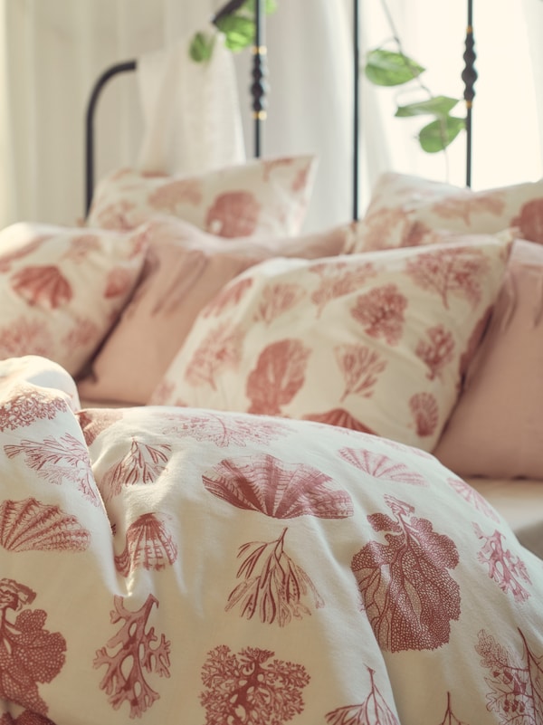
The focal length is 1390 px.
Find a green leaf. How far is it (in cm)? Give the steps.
Pixel: (390, 68)
Edge pixels: (366, 65), (423, 71)
Apparent span = sqrt((423 - 366)**2 + (71 - 65)**2) = 57 px
Real span ~ 14.6 cm
Depth = focal length * real span / apparent span = 1390 * 14.6 / 57 = 356.0 cm
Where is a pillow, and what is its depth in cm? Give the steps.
Pixel: (343, 339)
Edge pixels: (166, 375), (490, 307)
Apparent span = sqrt((490 - 166)**2 + (375 - 307)**2) = 331 px
Real span ~ 56.2 cm
Depth = focal length * real span / apparent span = 1390 * 56.2 / 331 = 236.0 cm
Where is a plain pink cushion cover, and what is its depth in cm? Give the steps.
Pixel: (181, 301)
Edge pixels: (78, 386), (347, 228)
Apparent span = sqrt((347 - 78)**2 + (386 - 228)**2) = 312 px
Real span ~ 67.0 cm
Depth = focal length * real span / apparent span = 1390 * 67.0 / 312 = 298.5 cm
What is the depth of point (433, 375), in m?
2.305
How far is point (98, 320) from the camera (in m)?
3.029
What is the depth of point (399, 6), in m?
3.792
